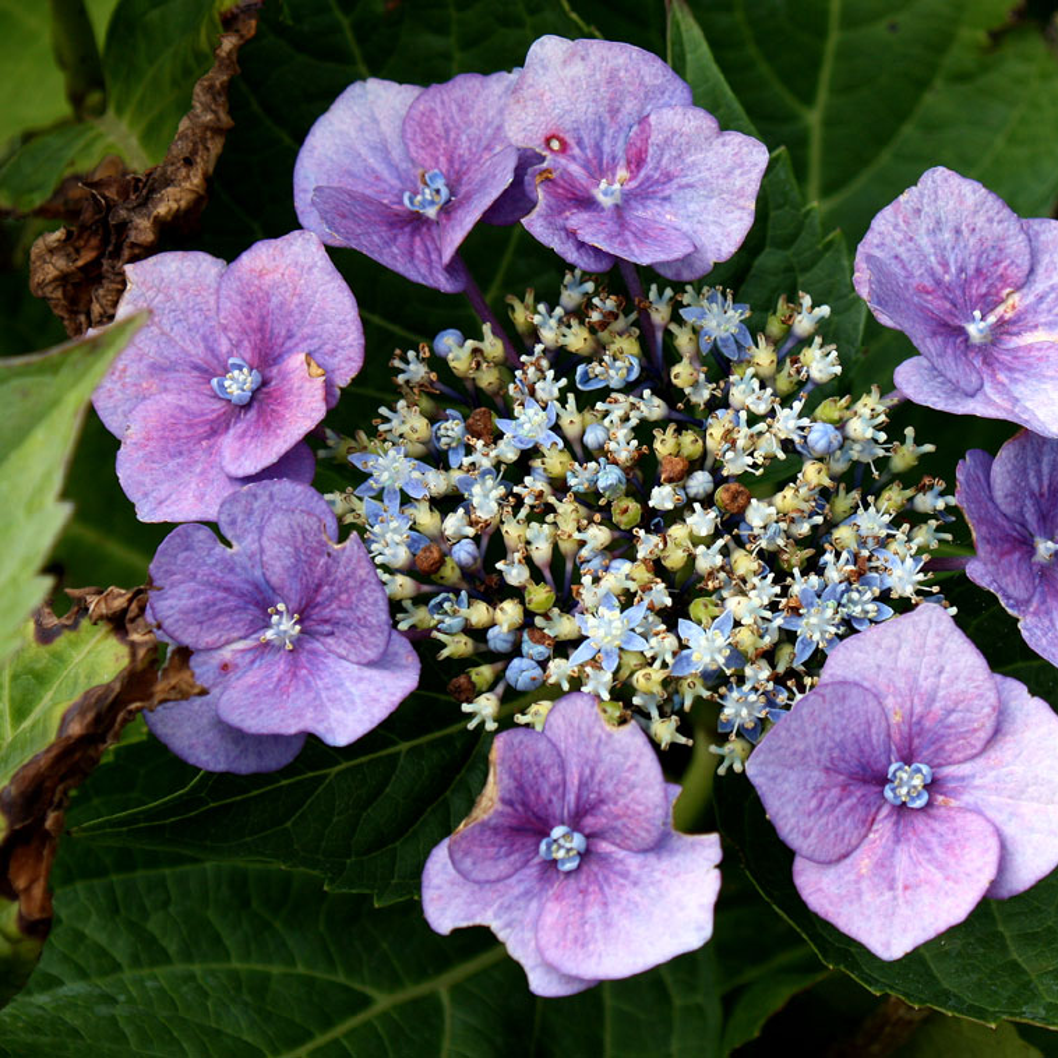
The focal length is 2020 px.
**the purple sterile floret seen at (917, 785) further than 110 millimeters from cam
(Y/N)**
Y

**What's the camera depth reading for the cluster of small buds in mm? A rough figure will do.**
The depth is 256 millimeters.

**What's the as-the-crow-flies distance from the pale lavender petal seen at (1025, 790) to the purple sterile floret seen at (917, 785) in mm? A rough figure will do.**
roughly 13 millimeters

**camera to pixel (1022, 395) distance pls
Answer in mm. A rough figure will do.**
252 millimeters from the camera.

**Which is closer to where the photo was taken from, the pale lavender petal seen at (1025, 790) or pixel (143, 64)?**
The pale lavender petal seen at (1025, 790) is the nearer one.

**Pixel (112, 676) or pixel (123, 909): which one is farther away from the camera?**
The farther one is pixel (123, 909).

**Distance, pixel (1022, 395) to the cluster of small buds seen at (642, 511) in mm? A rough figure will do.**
approx 50 millimeters

